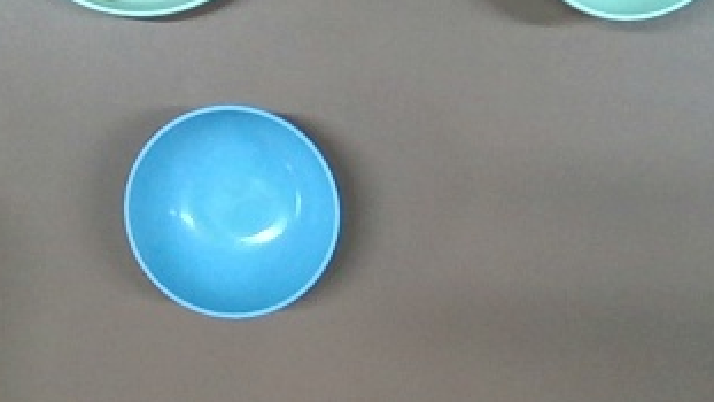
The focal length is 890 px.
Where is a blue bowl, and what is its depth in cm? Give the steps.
Location: (233, 214)
Edges: (125, 212), (338, 212)
Span in pixels = 338 - 125 = 213 px
Actual span ≈ 13.6 cm
Depth = focal length · actual span / span in pixels = 890 · 13.6 / 213 = 56.8 cm
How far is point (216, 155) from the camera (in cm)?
58.3
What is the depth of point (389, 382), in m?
0.630
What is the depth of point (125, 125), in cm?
60.4
